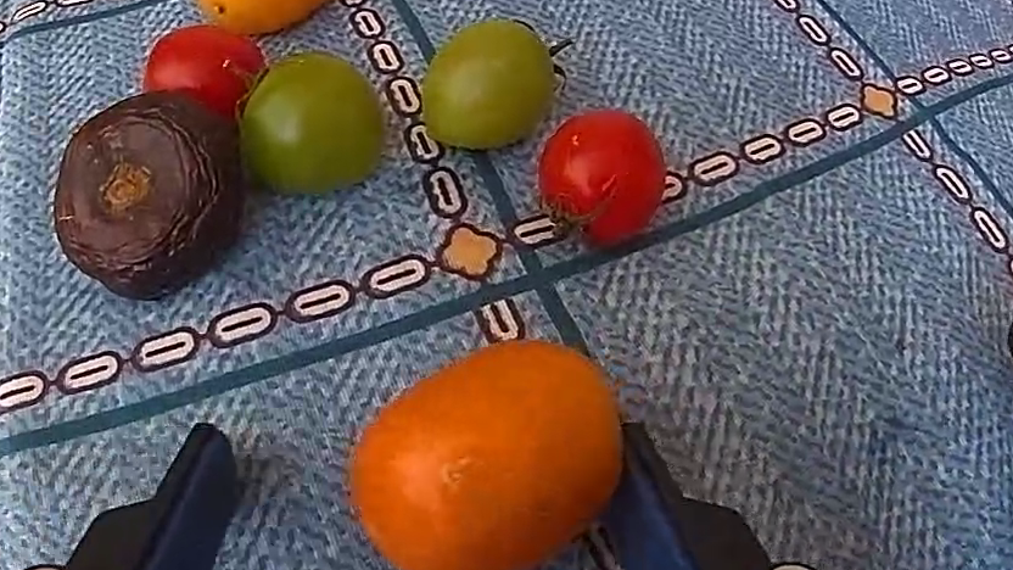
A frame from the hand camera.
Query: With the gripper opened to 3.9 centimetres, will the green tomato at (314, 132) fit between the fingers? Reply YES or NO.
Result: YES
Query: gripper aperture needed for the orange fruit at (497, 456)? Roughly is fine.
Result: 4 centimetres
